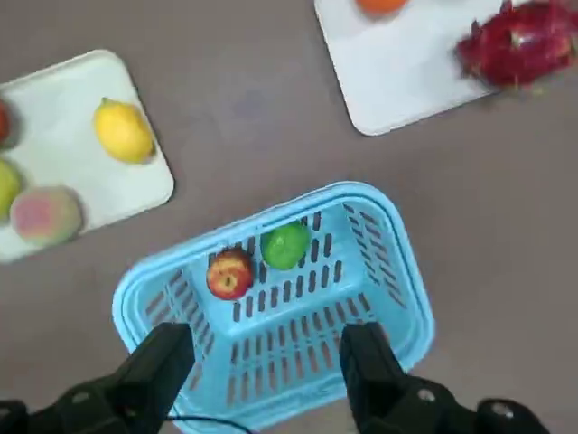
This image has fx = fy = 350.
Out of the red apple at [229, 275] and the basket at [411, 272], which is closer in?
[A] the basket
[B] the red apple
A
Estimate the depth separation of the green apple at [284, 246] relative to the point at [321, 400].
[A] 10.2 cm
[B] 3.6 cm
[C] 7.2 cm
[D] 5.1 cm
C
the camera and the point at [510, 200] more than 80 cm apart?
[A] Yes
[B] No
B
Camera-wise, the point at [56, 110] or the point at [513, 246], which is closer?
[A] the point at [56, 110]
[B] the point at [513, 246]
A
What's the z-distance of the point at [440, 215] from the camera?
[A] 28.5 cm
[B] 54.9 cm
B
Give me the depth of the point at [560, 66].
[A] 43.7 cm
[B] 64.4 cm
A
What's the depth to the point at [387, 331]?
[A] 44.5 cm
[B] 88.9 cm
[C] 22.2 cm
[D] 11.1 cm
A
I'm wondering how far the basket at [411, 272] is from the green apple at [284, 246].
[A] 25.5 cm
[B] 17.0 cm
B
